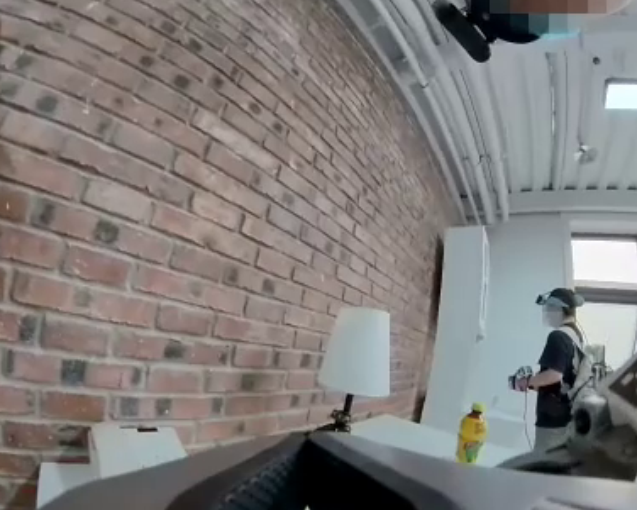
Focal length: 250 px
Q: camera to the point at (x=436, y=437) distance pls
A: approx. 78 cm
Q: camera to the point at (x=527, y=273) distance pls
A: approx. 242 cm
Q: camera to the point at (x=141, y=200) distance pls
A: approx. 41 cm
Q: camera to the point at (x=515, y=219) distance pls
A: approx. 271 cm
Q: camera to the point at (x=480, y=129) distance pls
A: approx. 177 cm
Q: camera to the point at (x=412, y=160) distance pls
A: approx. 153 cm
